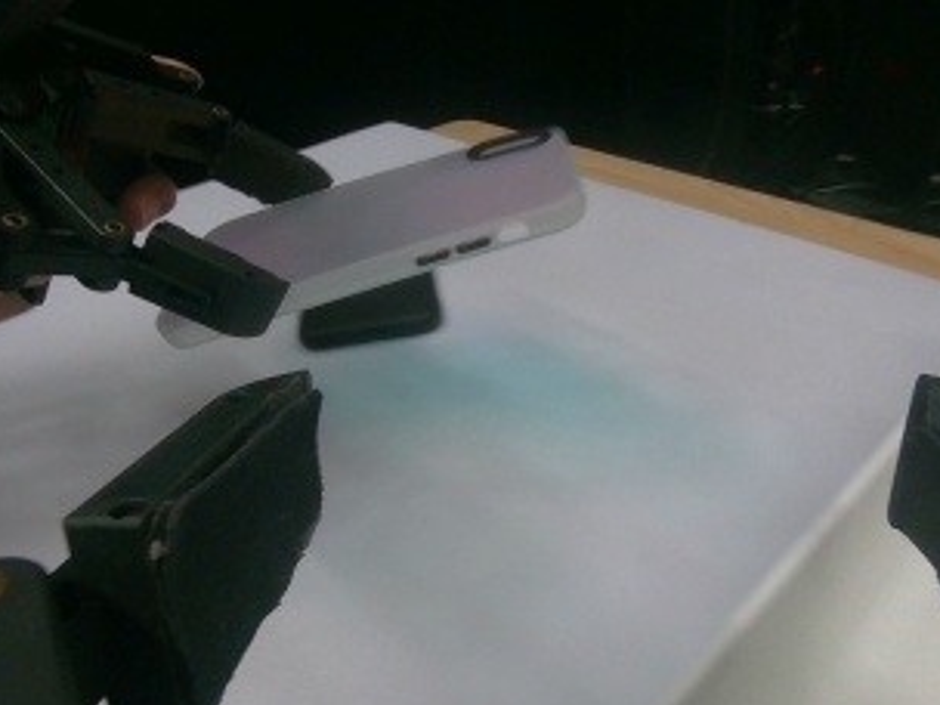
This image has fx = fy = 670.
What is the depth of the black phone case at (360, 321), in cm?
35.4
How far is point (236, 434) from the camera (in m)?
0.075
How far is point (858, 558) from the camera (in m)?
0.166
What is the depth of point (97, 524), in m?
0.058
